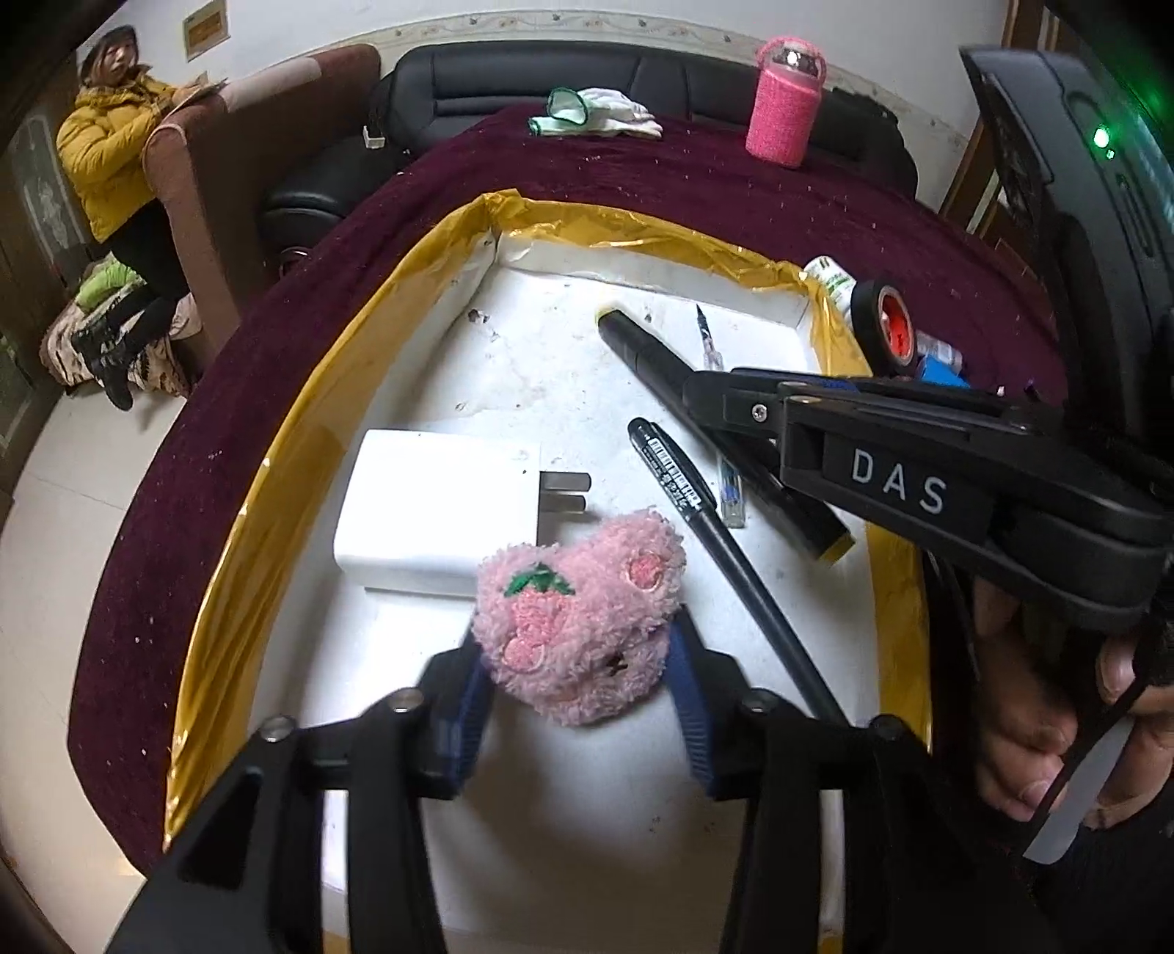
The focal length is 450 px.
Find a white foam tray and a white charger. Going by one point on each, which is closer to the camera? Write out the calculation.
White foam tray: pixel (221, 588), depth ≈ 8.1 cm
White charger: pixel (434, 514), depth ≈ 11.7 cm
Depths: 8.1 < 11.7
Closer: white foam tray
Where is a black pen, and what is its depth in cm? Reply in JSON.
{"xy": [705, 529], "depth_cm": 14.9}
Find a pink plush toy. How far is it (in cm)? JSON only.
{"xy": [580, 624], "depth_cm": 10.0}
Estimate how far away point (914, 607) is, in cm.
10.8
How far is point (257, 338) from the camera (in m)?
0.188
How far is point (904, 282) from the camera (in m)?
0.300
